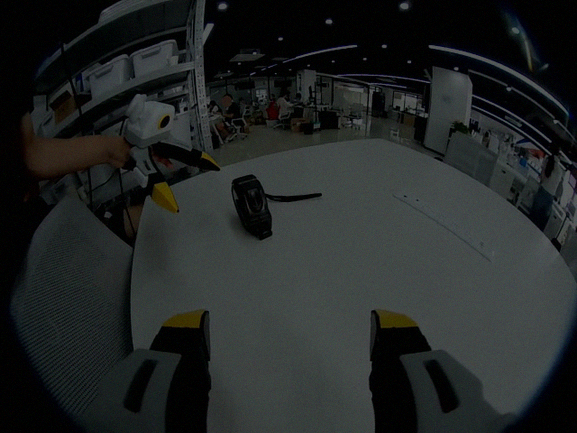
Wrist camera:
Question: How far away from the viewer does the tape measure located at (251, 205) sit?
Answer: 0.3 meters

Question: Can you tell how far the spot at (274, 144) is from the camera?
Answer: 3.6 meters

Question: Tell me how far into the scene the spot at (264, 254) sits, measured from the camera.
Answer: 0.3 meters

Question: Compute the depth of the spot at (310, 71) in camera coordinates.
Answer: 4.7 meters

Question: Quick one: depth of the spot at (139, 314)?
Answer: 0.2 meters

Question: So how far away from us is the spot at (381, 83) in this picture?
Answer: 4.6 meters

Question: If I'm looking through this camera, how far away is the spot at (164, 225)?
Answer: 0.4 meters

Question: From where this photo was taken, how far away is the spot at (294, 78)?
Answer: 5.0 meters

